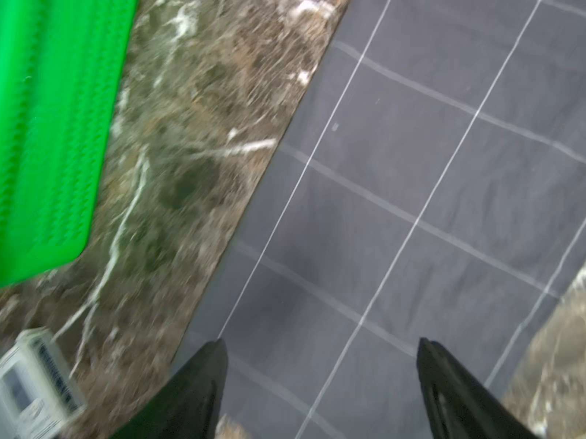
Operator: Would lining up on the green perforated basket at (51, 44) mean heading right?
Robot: no
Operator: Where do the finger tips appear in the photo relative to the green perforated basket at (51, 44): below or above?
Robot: The finger tips appear below the green perforated basket at (51, 44) in the photo.
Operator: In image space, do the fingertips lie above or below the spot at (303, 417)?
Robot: In the shot, the fingertips are above the spot at (303, 417).
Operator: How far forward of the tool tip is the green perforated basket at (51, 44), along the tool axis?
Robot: The green perforated basket at (51, 44): 137 millimetres.
